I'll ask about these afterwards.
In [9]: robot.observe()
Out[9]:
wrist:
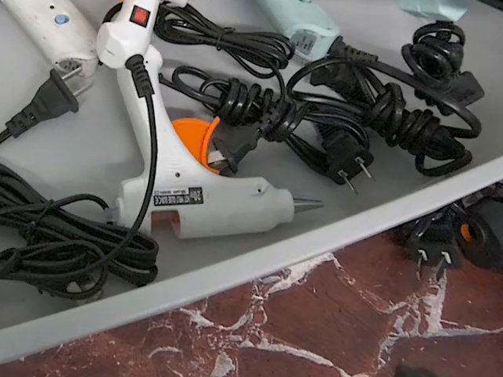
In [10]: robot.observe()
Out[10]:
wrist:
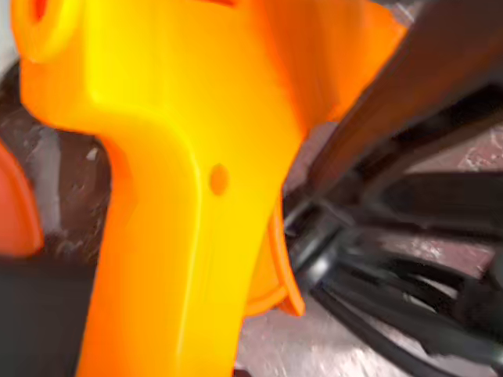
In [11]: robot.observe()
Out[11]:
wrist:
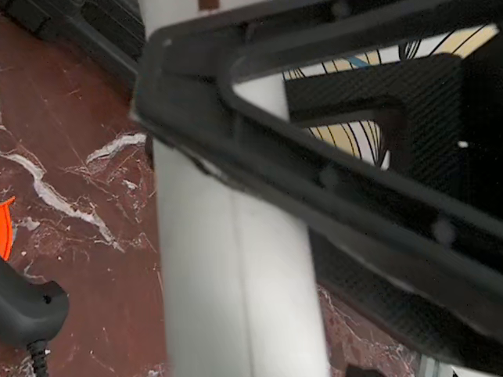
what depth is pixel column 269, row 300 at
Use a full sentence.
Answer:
From where the picture was taken, pixel column 269, row 300 is about 89mm away.
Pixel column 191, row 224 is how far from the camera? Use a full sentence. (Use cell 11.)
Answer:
Along the camera's viewing axis, pixel column 191, row 224 is 89mm out.
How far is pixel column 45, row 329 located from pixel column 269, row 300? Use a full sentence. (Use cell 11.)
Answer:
The real-world distance between pixel column 45, row 329 and pixel column 269, row 300 is approximately 258mm.
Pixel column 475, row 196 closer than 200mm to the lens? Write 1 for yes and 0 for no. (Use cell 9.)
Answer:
0
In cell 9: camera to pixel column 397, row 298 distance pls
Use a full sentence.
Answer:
Relative to the camera, pixel column 397, row 298 sits at a depth of 360mm.
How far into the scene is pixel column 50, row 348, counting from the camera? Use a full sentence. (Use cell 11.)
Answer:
The camera sees pixel column 50, row 348 at a depth of 339mm.
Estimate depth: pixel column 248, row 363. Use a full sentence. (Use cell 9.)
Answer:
In camera coordinates, pixel column 248, row 363 has a depth of 310mm.
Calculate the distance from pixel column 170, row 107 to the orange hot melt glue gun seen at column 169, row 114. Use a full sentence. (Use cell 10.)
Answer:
The direct distance between pixel column 170, row 107 and the orange hot melt glue gun seen at column 169, row 114 works out to 1mm.
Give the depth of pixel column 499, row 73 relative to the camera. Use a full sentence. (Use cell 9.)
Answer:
From the lens, pixel column 499, row 73 is about 393mm away.
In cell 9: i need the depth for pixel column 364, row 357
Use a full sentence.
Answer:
Measured from the camera, pixel column 364, row 357 is 338mm away.
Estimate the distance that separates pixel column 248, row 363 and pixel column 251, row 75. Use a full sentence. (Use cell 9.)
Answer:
Measured in 3D, the distance from pixel column 248, row 363 to pixel column 251, row 75 is 174mm.
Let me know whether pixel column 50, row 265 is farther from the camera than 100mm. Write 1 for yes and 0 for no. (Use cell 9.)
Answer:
1
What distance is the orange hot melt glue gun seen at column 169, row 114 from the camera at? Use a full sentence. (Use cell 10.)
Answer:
The z-distance from the camera to the orange hot melt glue gun seen at column 169, row 114 is 75mm.
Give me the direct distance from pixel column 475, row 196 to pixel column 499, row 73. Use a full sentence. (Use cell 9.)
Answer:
The 3D distance between pixel column 475, row 196 and pixel column 499, row 73 comes to 82mm.
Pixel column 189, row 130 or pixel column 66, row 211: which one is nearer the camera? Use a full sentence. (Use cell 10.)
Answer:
Weighing pixel column 189, row 130 against pixel column 66, row 211 for camera distance, the nearer is pixel column 189, row 130.
